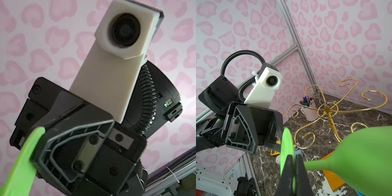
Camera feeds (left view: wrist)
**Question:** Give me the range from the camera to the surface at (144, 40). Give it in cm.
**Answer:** The surface at (144, 40) sits about 19.8 centimeters away.

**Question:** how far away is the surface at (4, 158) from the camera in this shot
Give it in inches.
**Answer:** It's roughly 27.8 inches from the lens.

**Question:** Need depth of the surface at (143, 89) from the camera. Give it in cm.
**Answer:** Roughly 27.2 centimeters from the viewpoint.

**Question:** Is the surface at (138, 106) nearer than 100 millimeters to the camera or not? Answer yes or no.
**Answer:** No

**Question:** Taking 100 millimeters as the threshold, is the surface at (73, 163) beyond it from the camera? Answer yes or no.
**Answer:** Yes

